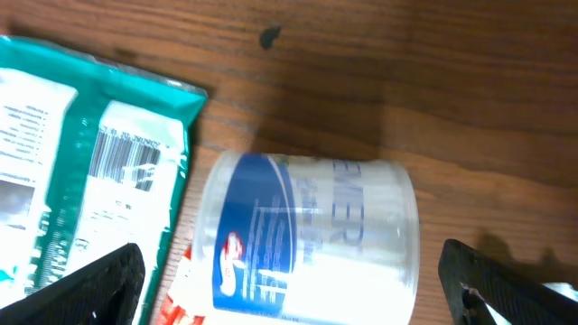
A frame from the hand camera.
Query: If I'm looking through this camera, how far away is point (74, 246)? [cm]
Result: 17.5 cm.
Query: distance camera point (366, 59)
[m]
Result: 0.175 m.
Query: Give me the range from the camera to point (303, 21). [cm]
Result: 17.5 cm.
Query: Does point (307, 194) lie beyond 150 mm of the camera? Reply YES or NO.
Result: NO.
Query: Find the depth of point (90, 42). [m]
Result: 0.183 m.
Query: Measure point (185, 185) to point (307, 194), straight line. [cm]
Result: 10.3 cm.
